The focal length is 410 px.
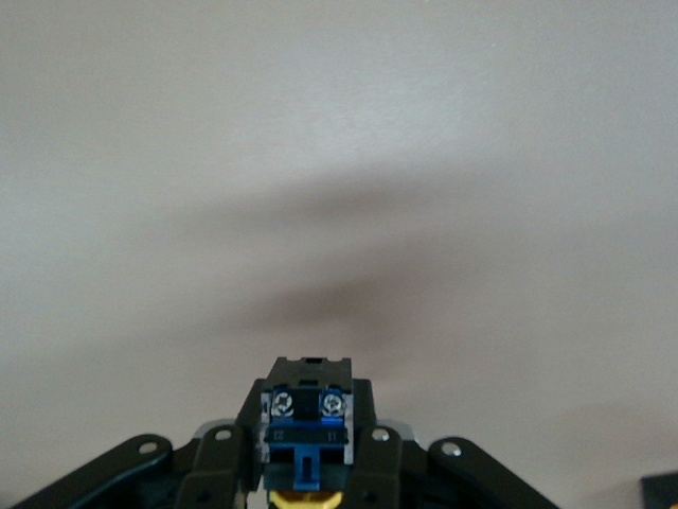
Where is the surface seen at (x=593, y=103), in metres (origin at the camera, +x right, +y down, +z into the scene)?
(0.174, -0.105, 0.280)

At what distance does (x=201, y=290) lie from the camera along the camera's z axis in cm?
31.8

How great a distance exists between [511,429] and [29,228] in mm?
415

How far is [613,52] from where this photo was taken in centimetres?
27.3

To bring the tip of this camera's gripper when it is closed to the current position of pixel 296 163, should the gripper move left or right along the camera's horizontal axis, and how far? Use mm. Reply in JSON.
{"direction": "left", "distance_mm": 22}

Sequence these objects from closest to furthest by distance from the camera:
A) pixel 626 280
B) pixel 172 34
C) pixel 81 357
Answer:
pixel 172 34
pixel 626 280
pixel 81 357

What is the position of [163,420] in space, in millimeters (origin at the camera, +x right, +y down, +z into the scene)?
(-151, 139, 345)

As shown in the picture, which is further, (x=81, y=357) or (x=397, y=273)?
(x=81, y=357)

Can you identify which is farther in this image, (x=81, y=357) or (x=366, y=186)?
(x=81, y=357)

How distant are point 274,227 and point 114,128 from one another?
13.4cm

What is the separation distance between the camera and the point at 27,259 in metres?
0.316

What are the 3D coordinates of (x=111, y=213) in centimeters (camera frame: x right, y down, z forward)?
(-17.3, -3.2, 30.6)

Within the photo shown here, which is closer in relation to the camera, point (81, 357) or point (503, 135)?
point (503, 135)

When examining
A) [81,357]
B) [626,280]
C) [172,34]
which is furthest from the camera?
[81,357]

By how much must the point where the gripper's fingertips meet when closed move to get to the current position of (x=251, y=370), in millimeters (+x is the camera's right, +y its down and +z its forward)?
(-62, 33, 168)

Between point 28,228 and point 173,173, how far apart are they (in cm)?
12.4

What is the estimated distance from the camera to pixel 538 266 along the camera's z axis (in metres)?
0.306

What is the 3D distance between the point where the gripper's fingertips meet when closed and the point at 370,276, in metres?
0.158

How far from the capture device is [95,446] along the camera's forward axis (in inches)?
13.88

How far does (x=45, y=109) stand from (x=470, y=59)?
30.2 cm

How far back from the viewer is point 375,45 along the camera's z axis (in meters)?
0.276

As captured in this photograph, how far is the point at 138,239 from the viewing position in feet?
1.018

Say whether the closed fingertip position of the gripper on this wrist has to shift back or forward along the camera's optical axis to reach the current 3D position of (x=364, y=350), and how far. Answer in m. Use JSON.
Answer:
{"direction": "forward", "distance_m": 0.161}

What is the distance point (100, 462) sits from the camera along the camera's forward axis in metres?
0.102

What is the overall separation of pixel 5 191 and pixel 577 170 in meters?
0.421

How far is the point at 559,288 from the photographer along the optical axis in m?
0.310

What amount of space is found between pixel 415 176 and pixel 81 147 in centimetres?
24.4
